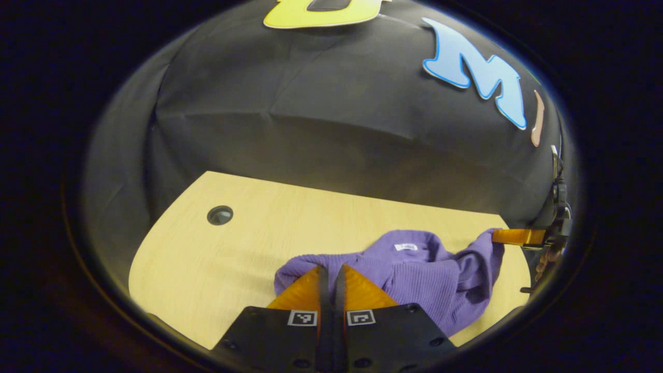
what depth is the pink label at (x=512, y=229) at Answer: not visible
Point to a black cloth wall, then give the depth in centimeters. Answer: (x=331, y=134), 36.3 cm
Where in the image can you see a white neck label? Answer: (x=404, y=247)
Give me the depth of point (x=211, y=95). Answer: 31.4 cm
